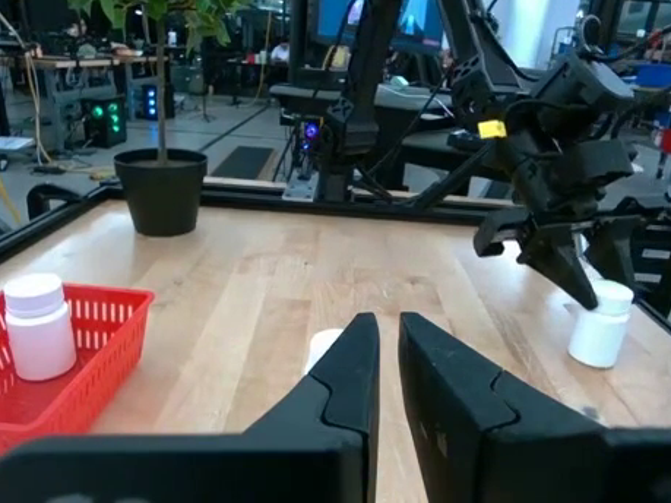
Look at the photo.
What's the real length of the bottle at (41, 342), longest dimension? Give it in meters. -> Roughly 0.078 m
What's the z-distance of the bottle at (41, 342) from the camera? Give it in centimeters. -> Roughly 32.6 cm
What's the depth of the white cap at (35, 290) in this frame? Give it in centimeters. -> Roughly 31.6 cm
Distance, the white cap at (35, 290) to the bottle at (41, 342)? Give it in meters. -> Roughly 0.039 m
